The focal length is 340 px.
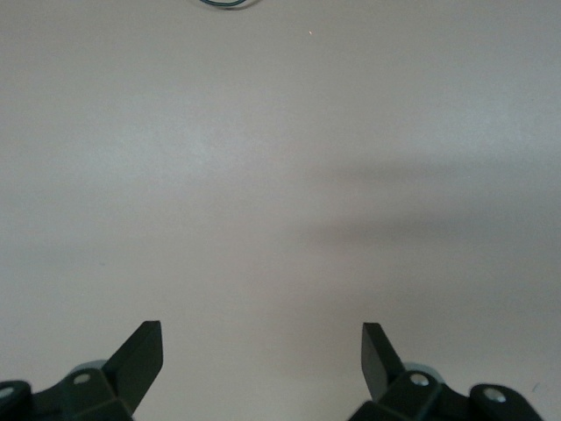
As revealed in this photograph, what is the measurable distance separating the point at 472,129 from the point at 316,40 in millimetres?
276

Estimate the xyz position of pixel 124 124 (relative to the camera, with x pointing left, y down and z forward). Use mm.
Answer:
(256, -145, 546)

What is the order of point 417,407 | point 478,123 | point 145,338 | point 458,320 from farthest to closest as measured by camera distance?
point 458,320, point 478,123, point 145,338, point 417,407

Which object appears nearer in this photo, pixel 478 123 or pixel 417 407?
pixel 417 407

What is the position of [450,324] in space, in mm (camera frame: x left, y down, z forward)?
(-284, 186, 571)

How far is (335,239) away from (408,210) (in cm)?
12.5

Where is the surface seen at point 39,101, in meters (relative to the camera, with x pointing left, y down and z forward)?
(0.394, -0.185, 0.548)

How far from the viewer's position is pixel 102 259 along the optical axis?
58.0 cm

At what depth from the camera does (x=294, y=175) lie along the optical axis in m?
0.546

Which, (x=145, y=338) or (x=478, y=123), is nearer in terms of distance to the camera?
(x=145, y=338)

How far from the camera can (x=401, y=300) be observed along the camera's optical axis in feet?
1.870

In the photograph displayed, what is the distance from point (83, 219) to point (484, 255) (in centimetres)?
66.8

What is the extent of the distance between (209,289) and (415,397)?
0.525m

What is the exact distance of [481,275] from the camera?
557 mm

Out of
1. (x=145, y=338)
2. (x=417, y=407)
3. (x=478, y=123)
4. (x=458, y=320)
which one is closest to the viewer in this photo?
(x=417, y=407)

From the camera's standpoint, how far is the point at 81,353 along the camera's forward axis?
61.9cm

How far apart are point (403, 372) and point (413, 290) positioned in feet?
1.652

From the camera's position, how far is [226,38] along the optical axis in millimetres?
524

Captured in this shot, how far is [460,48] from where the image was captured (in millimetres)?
509

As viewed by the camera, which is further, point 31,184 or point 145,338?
point 31,184

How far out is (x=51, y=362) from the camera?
2.015 feet

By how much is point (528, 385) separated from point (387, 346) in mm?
670

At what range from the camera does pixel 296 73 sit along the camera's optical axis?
0.525m
